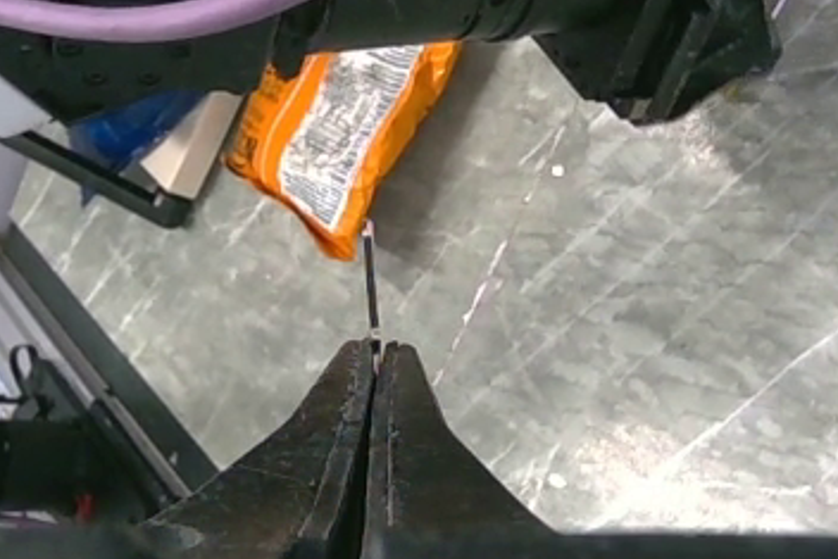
1. How far must I translate sideways so my jaws align with the point near (372, 286)? Round it.
Should be 0.02m to the left.
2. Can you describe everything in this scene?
A dark two-jawed gripper holds a thin, dark stick-like object above a grey surface with pale, marble-like streaks. An orange package with a white printed label lies ahead of it, next to something blue and a pale block-like item. Black machine parts and a light purple cable cross the top of the view.
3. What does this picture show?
A robot gripper holds a thin dark stick near an orange package on a grey, marble-patterned surface.
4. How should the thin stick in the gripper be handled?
Gently, without bending it.
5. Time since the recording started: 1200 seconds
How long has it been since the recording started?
1200 seconds
